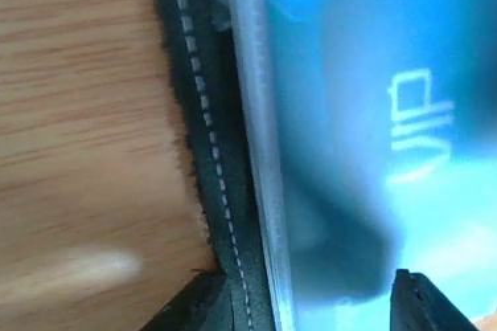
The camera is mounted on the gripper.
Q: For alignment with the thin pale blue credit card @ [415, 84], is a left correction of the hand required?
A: no
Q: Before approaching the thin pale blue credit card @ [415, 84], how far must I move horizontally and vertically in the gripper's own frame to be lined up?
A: right 1.7 cm, up 4.0 cm
